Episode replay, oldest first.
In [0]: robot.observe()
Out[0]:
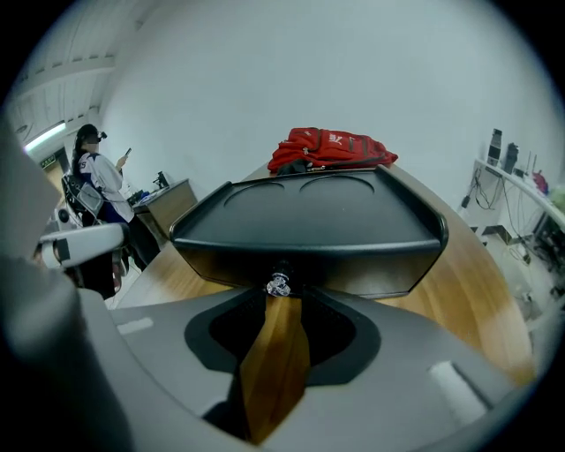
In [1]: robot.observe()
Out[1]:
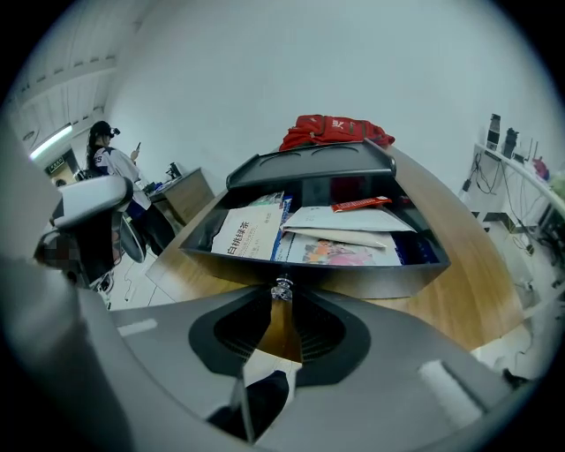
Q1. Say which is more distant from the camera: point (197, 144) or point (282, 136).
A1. Point (197, 144).

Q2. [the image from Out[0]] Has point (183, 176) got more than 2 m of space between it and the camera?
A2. No.

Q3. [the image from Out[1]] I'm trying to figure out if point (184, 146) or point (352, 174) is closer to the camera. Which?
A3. Point (352, 174).

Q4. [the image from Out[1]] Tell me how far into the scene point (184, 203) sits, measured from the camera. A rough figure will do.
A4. 1.06 m.

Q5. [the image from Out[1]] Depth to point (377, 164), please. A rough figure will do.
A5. 0.15 m.

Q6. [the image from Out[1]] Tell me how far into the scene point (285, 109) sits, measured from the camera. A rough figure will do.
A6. 0.70 m.

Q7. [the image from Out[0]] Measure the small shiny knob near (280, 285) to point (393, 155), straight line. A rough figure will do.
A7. 0.65 m.

